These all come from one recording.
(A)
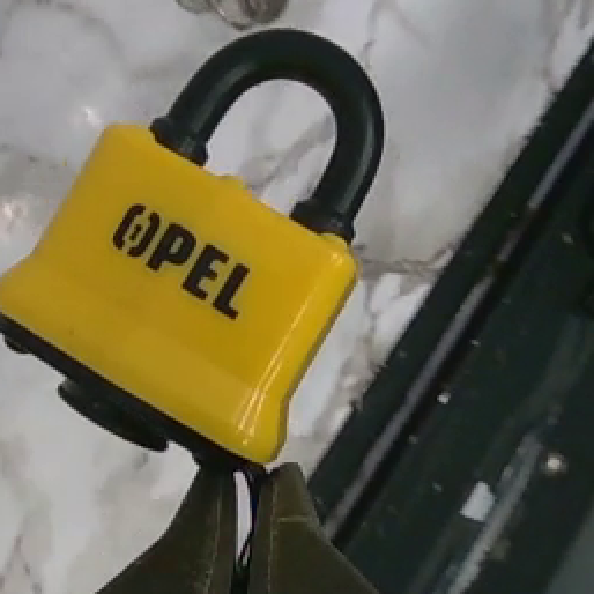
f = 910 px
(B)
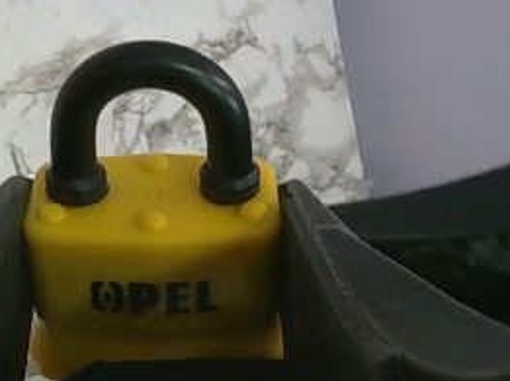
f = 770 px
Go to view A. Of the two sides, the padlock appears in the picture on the left.
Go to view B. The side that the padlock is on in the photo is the left.
